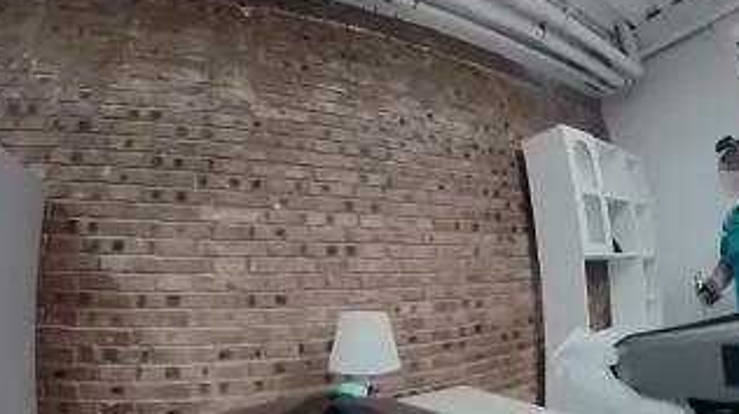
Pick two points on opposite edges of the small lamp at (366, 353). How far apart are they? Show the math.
Physical size ≈ 17.8 cm
Opposite edges: (333, 353), (396, 353)
Apparent size = 396 - 333 = 63 px
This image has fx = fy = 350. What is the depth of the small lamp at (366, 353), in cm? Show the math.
Depth = focal length * physical size / apparent size = 350 * 17.8 / 63 = 98.9 cm
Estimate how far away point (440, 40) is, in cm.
174.0
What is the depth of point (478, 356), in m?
1.451
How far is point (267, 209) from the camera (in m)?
1.224
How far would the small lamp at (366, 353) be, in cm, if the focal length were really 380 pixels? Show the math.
Depth = focal length * physical size / apparent size = 380 * 17.8 / 63 = 107.4 cm
